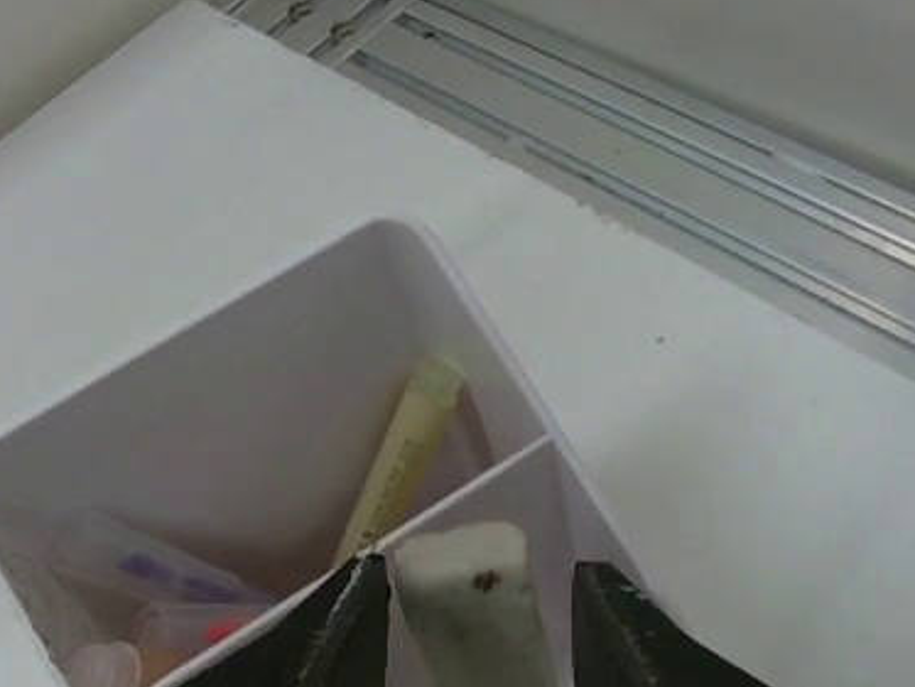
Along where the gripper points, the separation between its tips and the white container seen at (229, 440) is 5 cm.
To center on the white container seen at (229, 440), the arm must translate left.
